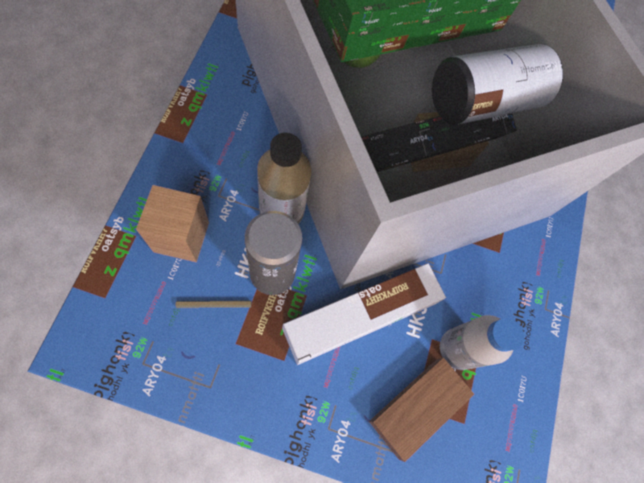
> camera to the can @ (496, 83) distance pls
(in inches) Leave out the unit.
18
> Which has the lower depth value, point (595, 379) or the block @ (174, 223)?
block @ (174, 223)
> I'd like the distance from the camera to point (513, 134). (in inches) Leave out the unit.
25
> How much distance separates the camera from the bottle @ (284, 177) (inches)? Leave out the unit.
18
